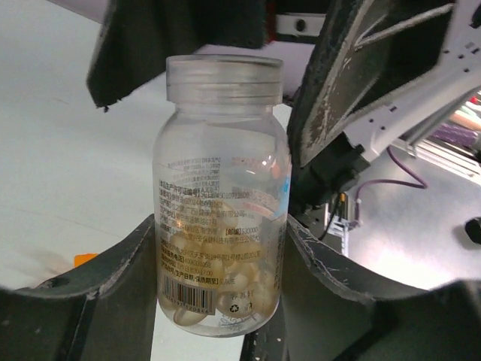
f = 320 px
- Depth of the vial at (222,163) from the viewer? Use m. A rough figure will do. Reply in plain English.
- From where the picture was taken, the vial is about 0.10 m away.
